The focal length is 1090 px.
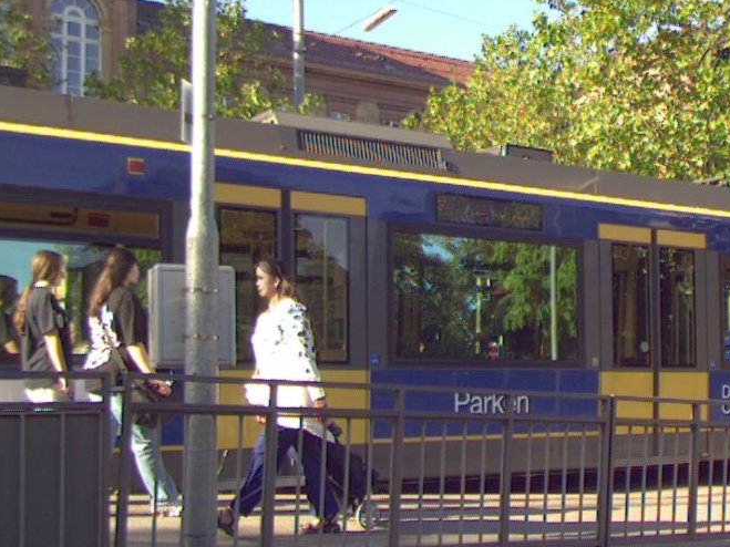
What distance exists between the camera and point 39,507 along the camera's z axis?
484 centimetres

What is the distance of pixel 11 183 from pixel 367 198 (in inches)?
116

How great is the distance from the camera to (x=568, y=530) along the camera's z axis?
22.9 ft

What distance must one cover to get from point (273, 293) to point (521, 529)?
2.20 m

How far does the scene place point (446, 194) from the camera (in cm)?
1034

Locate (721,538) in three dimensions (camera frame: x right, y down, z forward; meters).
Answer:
(2.38, 1.69, 6.93)

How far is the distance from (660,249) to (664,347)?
1.01 m

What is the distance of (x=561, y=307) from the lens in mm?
10784

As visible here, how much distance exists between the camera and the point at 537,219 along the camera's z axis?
10750 millimetres

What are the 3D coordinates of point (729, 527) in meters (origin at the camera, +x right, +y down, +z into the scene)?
(2.36, 1.57, 6.72)

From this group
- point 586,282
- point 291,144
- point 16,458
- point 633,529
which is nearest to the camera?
point 16,458

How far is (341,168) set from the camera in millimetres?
9798

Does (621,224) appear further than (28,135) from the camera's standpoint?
Yes

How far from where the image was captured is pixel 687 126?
22822 millimetres

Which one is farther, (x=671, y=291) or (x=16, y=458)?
(x=671, y=291)

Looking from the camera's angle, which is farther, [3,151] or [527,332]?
[527,332]

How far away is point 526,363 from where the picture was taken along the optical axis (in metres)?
10.6

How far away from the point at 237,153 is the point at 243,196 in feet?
1.14

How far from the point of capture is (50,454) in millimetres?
4873

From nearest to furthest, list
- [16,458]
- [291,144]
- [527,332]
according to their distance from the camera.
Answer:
[16,458] < [291,144] < [527,332]

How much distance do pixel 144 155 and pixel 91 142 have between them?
0.41 meters

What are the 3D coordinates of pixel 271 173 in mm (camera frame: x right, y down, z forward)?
(-750, -800, 9462)

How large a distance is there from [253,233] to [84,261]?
4787mm
